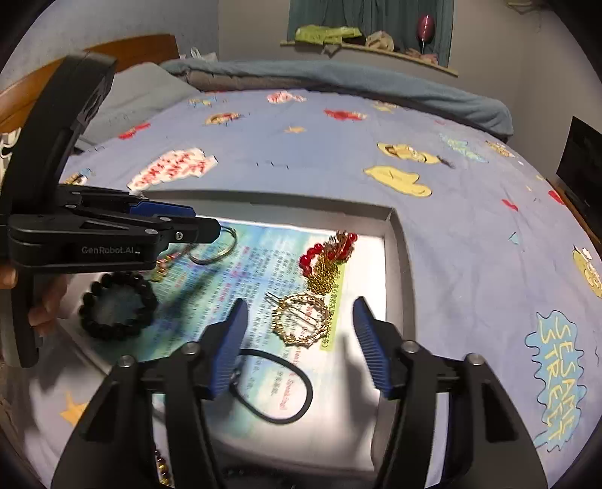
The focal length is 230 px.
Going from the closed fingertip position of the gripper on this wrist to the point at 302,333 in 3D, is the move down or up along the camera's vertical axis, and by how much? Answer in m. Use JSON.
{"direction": "down", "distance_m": 0.020}

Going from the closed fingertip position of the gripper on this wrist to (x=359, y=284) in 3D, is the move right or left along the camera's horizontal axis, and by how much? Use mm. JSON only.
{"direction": "right", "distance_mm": 46}

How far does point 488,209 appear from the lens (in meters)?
0.255

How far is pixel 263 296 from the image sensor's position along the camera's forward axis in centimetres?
16.7

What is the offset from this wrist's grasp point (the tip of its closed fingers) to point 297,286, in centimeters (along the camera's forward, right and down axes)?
(4.4, -0.2, -0.7)

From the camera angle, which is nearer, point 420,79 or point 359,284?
point 359,284

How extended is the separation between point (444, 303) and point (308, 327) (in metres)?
0.110

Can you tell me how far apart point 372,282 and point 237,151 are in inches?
12.71

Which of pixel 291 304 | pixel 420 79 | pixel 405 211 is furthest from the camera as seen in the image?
pixel 420 79

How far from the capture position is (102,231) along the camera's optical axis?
2.86 inches

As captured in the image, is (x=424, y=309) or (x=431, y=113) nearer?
(x=424, y=309)

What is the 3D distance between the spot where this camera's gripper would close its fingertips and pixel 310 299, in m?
0.036

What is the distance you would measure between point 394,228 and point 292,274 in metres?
0.090

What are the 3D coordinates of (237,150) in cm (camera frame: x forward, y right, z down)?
(37.4, -10.6, -17.0)

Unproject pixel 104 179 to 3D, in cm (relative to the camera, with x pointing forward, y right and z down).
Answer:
(32.9, -38.7, -13.5)

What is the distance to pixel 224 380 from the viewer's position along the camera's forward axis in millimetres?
72

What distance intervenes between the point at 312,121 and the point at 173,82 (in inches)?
34.78

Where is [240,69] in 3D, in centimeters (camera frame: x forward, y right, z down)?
(85.0, -27.6, -86.0)

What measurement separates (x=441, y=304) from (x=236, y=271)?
6.64 inches

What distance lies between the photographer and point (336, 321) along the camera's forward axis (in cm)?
15.0

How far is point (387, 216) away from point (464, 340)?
4.81 inches

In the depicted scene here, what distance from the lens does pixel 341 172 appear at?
30.4 cm

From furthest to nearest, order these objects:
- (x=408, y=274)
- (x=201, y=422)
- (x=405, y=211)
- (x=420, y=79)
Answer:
(x=420, y=79), (x=405, y=211), (x=408, y=274), (x=201, y=422)

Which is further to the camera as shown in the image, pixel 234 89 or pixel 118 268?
pixel 234 89

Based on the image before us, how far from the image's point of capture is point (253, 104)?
2.142 ft

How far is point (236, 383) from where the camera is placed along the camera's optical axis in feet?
0.393

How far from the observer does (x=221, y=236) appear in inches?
8.48
